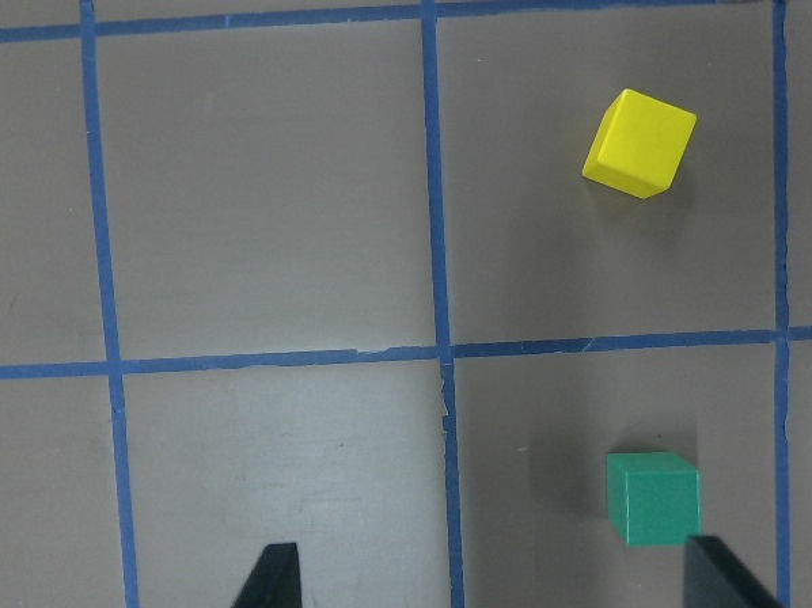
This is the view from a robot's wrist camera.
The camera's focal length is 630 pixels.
[request] In the gripper's camera frame: up or down to point at the yellow cube at (641,141)?
[reply] The answer is up.
[request] How far ahead along the tool axis is the yellow cube at (641,141) from the TCP?
[reply] 24.7 centimetres from the fingertips.
[request] In the direction the gripper is pointing, how far off is the green cube at (653,487)?
[reply] Still 24.1 centimetres.
[request] Sideways distance, fingertips to the yellow cube at (641,141)?
[reply] For the yellow cube at (641,141): 11.4 centimetres right.
[request] What lateral offset do the fingertips have to make up to be aligned with the green cube at (653,487)?
[reply] Just about 12.7 centimetres right.
